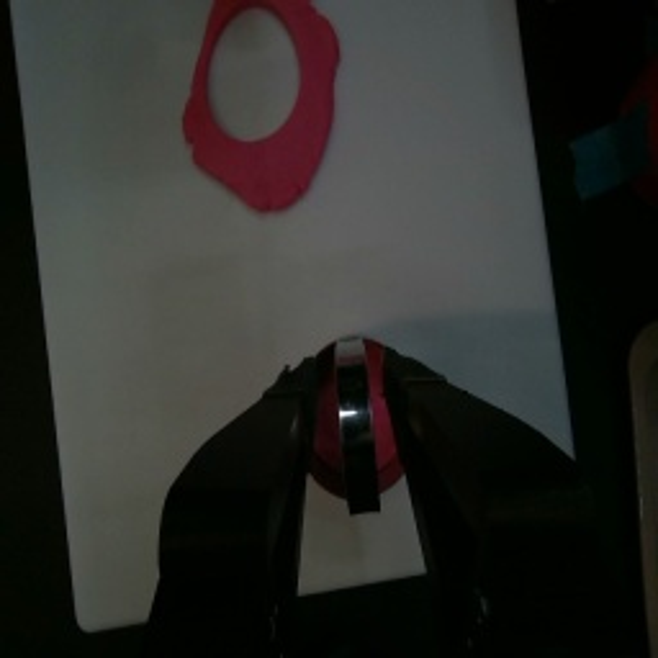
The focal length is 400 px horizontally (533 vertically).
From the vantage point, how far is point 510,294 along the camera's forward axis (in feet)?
0.602

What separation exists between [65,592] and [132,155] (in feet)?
0.530

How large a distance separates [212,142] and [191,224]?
0.100 ft

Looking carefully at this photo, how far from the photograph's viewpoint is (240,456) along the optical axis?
0.276 feet

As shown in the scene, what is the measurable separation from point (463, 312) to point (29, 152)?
0.214 meters

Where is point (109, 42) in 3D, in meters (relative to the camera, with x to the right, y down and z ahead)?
(-0.105, -0.103, 0.190)

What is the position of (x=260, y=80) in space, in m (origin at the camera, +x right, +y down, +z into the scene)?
(-0.032, -0.087, 0.187)

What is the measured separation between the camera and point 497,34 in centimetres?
18.3

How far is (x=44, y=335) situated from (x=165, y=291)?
6.2 cm

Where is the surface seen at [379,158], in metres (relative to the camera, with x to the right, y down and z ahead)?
(0.023, -0.059, 0.185)

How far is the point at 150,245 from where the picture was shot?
190mm

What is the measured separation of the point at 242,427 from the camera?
95 mm

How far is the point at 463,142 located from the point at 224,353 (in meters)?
0.133

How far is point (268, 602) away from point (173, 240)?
151mm

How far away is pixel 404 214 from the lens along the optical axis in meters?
0.185

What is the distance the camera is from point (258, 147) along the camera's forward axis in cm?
18.6

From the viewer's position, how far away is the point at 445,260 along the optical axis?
0.184 metres

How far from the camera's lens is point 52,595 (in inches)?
7.63
